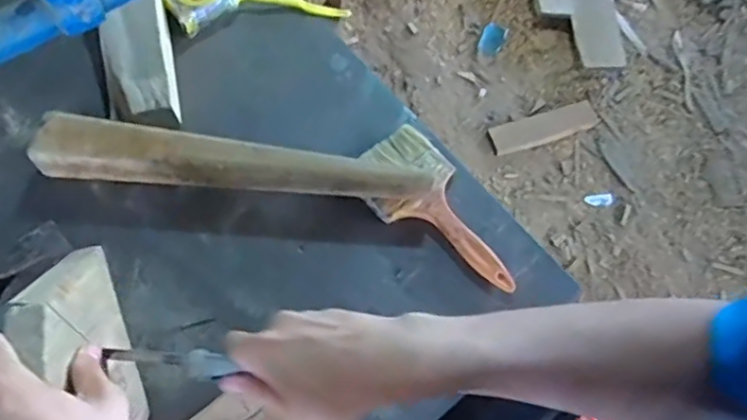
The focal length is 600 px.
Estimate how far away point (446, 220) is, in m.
0.546
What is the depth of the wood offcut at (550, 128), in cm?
157.4
